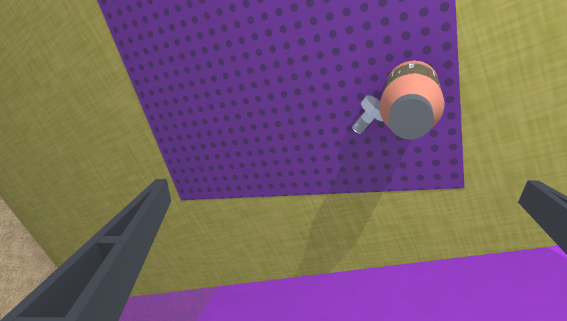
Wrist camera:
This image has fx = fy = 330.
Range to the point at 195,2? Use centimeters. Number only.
34.9
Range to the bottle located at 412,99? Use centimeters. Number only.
22.4
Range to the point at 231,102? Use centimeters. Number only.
38.8
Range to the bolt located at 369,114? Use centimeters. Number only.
31.0
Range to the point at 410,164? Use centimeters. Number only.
34.7
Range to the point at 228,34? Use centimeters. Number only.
35.3
